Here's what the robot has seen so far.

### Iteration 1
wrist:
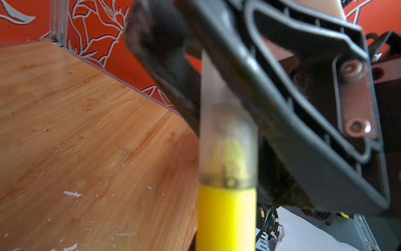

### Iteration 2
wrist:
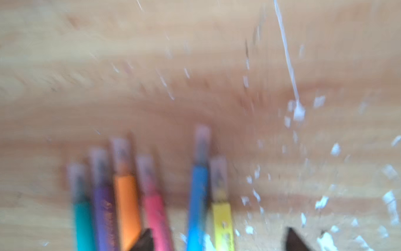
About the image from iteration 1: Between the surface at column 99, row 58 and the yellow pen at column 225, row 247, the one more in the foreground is the yellow pen at column 225, row 247.
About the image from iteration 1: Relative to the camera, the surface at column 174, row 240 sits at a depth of 39.0 cm.
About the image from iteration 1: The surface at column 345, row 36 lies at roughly 7.2 cm from the camera.
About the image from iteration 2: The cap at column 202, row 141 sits 19.1 cm from the camera.
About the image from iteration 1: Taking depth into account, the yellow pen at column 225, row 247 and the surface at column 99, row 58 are 85.4 cm apart.
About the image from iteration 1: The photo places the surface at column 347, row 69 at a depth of 7.6 cm.
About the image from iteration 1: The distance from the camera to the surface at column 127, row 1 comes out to 65.3 cm.
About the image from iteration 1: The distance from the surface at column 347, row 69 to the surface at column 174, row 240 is 40.4 cm.
